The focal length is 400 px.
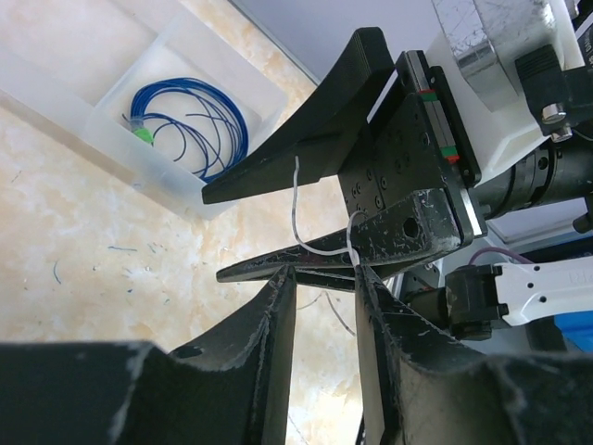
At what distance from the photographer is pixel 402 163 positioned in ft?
0.536

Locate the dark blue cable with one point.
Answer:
(195, 120)

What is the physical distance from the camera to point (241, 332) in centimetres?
8.5

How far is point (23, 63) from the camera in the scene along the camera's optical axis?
0.335 m

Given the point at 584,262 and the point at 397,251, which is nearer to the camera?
the point at 397,251

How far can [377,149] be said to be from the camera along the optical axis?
0.182m

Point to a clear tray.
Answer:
[111,139]

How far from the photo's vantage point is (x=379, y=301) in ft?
0.339

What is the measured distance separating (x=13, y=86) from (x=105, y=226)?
0.446 ft

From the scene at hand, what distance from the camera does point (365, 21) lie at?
59.4 centimetres

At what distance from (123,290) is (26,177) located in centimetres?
12.3

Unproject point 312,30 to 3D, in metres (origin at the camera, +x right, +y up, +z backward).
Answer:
(0.026, 0.303, -0.628)

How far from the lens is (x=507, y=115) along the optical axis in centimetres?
12.2

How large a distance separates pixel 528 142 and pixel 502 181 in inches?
2.00

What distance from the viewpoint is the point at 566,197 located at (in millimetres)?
197

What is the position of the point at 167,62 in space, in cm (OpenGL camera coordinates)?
(-14.6, 18.2, -46.4)

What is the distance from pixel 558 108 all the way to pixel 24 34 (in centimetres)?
44.9

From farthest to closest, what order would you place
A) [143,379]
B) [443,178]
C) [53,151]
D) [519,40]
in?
[53,151]
[443,178]
[519,40]
[143,379]

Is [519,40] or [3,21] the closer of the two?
[519,40]
